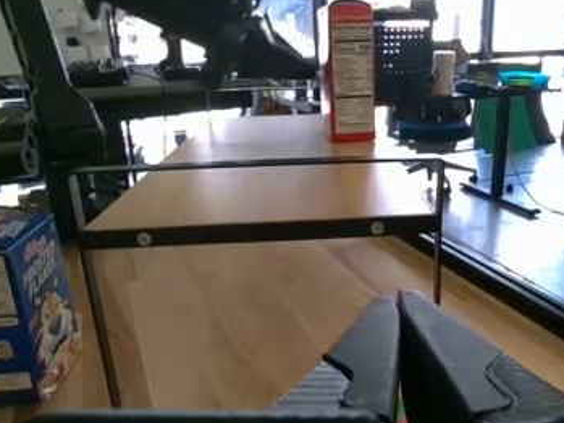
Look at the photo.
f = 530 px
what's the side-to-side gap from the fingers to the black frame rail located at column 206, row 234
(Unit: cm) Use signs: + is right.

-9.0

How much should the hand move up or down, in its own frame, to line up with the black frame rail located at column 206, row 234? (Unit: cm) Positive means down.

5.2

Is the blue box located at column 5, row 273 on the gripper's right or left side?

left

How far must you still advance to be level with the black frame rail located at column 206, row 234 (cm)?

17.1

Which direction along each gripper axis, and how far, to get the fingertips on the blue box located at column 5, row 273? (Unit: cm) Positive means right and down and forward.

-23.2, 9.3, 20.5

